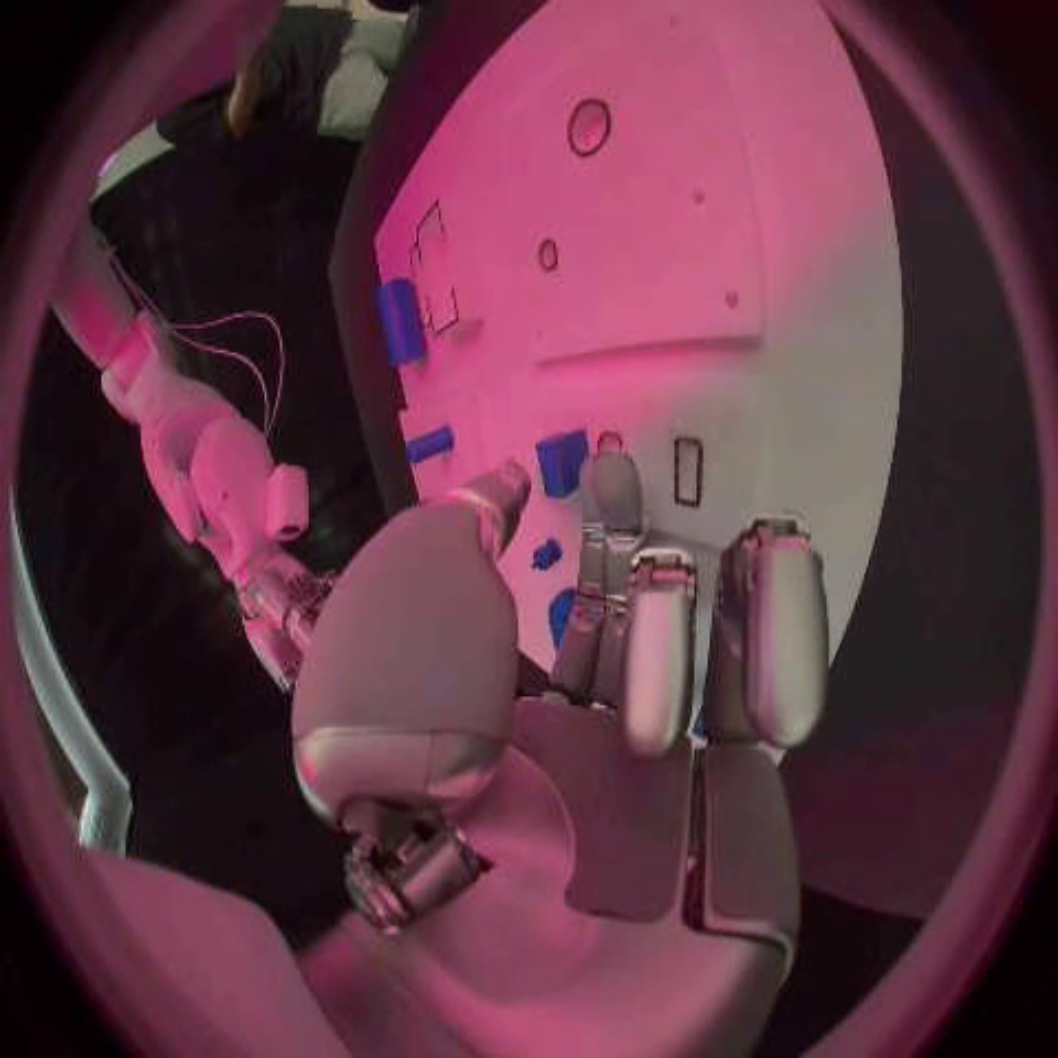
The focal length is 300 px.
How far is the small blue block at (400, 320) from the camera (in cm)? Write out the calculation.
Real size ~ 6.1 cm
Edge pixels: (393, 280), (409, 362)
Size in pixels = sqrt((409 - 393)**2 + (362 - 280)**2) = 84 px
Depth = focal length * real size / size in pixels = 300 * 6.1 / 84 = 21.8 cm
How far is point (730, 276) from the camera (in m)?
0.072
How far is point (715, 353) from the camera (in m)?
0.090
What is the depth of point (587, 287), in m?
0.111
